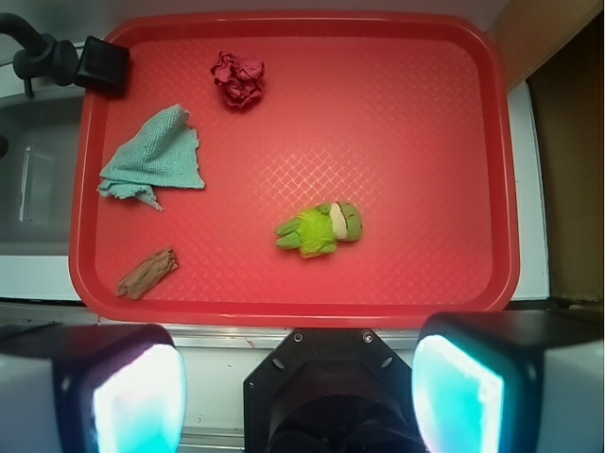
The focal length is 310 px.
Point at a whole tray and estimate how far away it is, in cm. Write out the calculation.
Position in the image: (292, 307)
Edges: (76, 167), (512, 172)
Apparent size = sqrt((512 - 76)^2 + (172 - 167)^2) = 436 px
Physical size ≈ 41.9 cm
Distance from the camera = focal length * physical size / apparent size = 310 * 41.9 / 436 = 29.8 cm
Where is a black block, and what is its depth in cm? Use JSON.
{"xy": [102, 65], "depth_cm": 28.9}
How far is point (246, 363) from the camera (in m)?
0.291
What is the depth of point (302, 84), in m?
0.311
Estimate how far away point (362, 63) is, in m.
0.311
